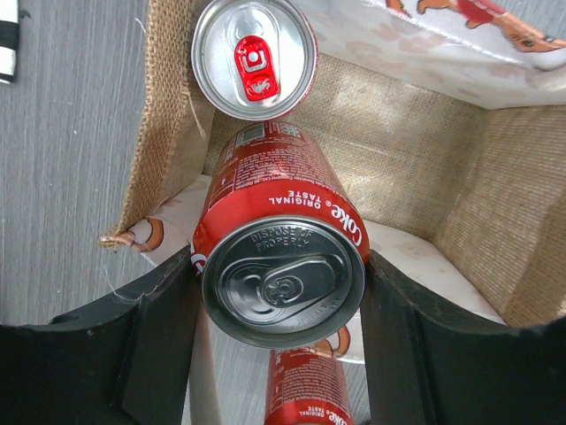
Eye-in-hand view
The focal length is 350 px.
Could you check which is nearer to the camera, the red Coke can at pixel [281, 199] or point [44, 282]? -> red Coke can at pixel [281, 199]
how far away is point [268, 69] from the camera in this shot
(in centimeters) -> 13.9
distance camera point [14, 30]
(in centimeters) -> 25.8
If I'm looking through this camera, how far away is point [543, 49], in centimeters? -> 12.1
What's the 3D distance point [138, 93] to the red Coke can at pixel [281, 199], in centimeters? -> 22.0
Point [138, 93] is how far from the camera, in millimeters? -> 274
